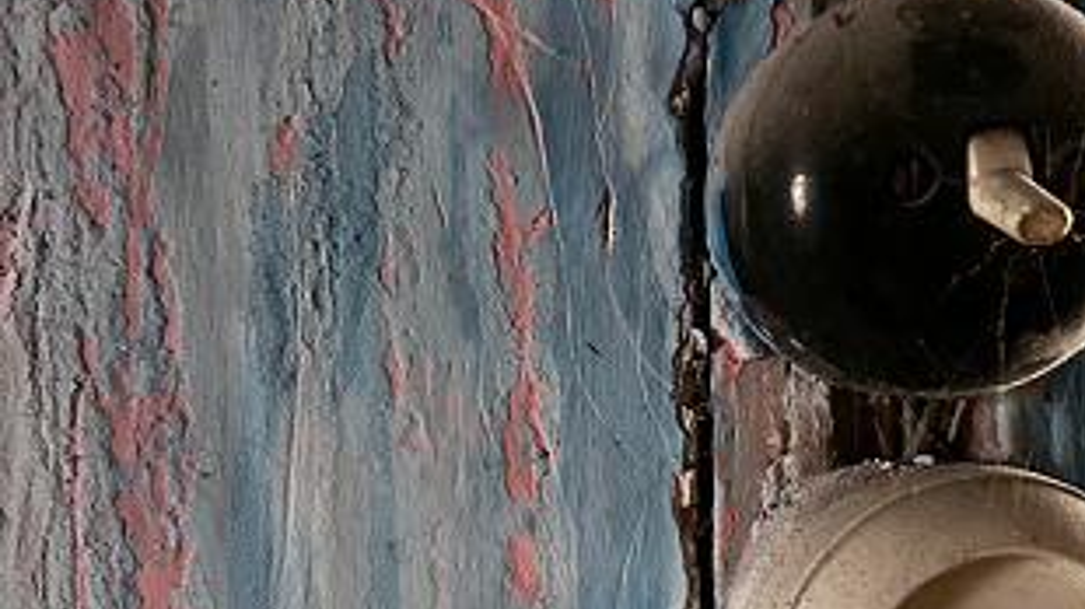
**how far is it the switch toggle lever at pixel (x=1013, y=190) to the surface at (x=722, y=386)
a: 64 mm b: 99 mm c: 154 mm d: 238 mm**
a

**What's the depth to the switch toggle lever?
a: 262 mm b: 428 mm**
a

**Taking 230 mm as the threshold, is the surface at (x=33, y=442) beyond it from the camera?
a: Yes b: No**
a

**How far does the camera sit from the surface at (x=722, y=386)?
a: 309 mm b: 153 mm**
a

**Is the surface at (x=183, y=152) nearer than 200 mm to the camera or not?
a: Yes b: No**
b

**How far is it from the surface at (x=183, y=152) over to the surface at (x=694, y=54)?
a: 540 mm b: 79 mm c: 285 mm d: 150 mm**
b

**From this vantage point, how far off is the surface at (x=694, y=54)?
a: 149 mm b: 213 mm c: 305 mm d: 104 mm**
c

